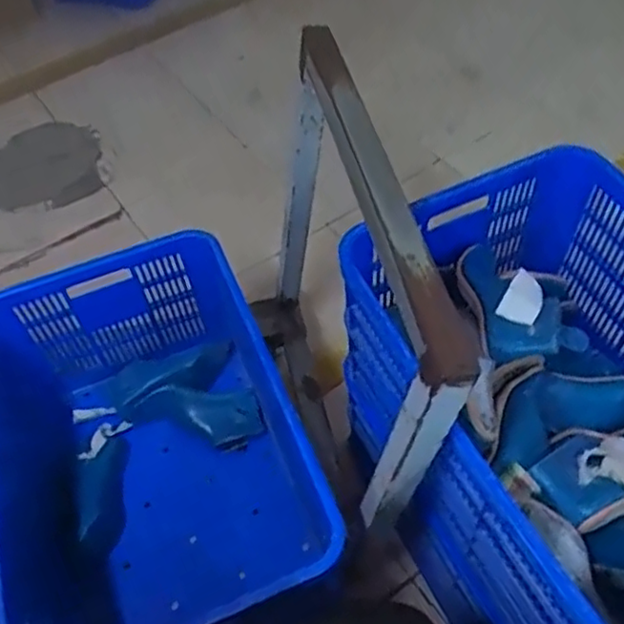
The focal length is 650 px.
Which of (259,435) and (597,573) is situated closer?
(597,573)

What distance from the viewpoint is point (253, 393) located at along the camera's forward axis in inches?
48.32

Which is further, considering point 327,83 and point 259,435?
point 259,435

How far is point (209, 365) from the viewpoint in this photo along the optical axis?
1.282 m

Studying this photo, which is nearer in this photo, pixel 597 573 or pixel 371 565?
pixel 597 573

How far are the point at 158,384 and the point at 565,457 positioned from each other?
0.763 metres

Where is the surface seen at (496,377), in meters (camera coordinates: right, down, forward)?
(0.260, 0.092, 0.920)

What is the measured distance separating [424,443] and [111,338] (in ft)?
2.647

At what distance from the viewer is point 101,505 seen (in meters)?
1.136

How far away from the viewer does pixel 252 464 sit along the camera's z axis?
1197 millimetres

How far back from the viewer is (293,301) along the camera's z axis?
4.456ft

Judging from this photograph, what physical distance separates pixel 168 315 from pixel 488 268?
622 millimetres

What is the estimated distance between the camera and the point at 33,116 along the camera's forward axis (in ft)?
8.462

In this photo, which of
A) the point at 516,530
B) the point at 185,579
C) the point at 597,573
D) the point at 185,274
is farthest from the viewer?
the point at 185,274

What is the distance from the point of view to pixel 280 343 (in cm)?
139.8

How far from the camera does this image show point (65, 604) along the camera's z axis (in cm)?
102.7

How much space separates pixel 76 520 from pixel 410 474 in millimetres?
641

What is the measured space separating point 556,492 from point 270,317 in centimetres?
73.2

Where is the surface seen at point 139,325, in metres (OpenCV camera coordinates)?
(-0.343, 0.028, 1.298)

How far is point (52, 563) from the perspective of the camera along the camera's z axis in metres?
1.051

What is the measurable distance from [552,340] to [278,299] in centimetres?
63.4

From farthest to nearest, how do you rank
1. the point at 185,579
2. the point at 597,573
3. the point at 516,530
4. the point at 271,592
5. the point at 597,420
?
the point at 185,579 → the point at 597,420 → the point at 597,573 → the point at 271,592 → the point at 516,530

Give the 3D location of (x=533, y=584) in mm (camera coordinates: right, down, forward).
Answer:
(236, 290, 693)
